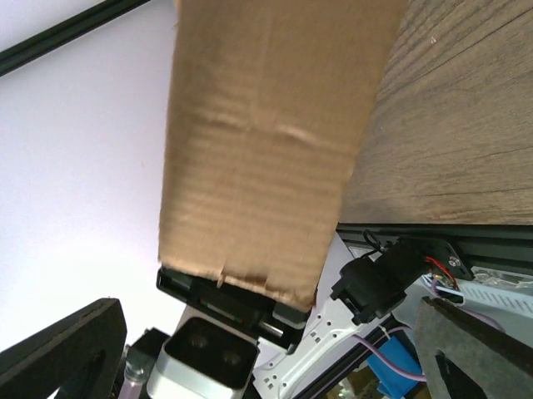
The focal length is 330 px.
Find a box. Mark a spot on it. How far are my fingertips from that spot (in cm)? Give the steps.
Where the fingertips would meet: at (270, 316), depth ≈ 9.5 cm
Box: at (276, 78), depth ≈ 8.2 cm
Ahead = object depth - fingertip depth = 8.2 - 9.5 = -1.3 cm
Right of the fingertips ≈ 0.1 cm
Down from the fingertips ≈ -6.5 cm
Total distance = √(ahead² + right² + down²) = √((-1.3)² + 0.1² + (-6.5)²) = 6.6 cm
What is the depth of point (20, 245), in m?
0.713
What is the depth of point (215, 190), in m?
0.093
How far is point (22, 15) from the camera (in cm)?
65.1
